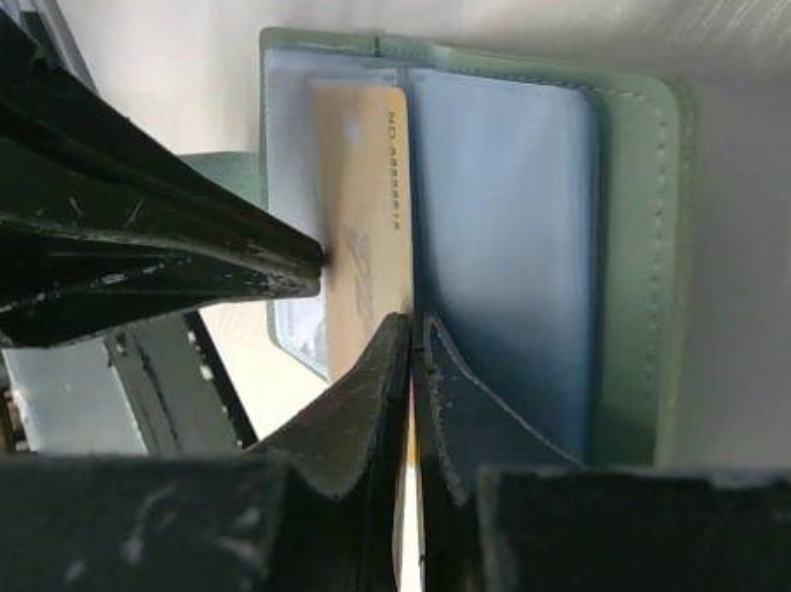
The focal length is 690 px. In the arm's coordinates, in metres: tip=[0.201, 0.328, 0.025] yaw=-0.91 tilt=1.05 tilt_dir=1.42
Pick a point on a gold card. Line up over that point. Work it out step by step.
Gold card: pixel (361, 195)
Spot straight below the gripper: (458, 314)
Error right in the image: about -0.021 m
Error up in the image: about 0.027 m
Image right, in the arm's axes = (cos(yaw), sin(yaw)) = (cos(-0.91), sin(-0.91)) = (0.614, -0.790)
Image up, in the arm's axes = (-sin(yaw), cos(yaw)) = (0.790, 0.614)
Move = error right * image right + error up * image up = -0.021 * (0.614, -0.790) + 0.027 * (0.790, 0.614) = (0.008, 0.033) m
New position = tip + move = (0.201, 0.328) + (0.008, 0.033) = (0.209, 0.361) m
Distance to move = sqrt(0.008^2 + 0.033^2) = 0.034 m
Lined up already (within 0.02 m)? 0.034 >= 0.02, so no
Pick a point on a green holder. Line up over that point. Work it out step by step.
Green holder: pixel (649, 263)
Spot straight below the gripper: (458, 314)
Error right in the image: about 0.053 m
Error up in the image: about 0.023 m
Image right, in the arm's axes = (cos(yaw), sin(yaw)) = (cos(-0.91), sin(-0.91)) = (0.614, -0.790)
Image up, in the arm's axes = (-sin(yaw), cos(yaw)) = (0.790, 0.614)
Move = error right * image right + error up * image up = 0.053 * (0.614, -0.790) + 0.023 * (0.790, 0.614) = (0.051, -0.028) m
New position = tip + move = (0.201, 0.328) + (0.051, -0.028) = (0.252, 0.300) m
Distance to move = sqrt(0.051^2 + (-0.028)^2) = 0.058 m
Lined up already (within 0.02 m)? 0.058 >= 0.02, so no
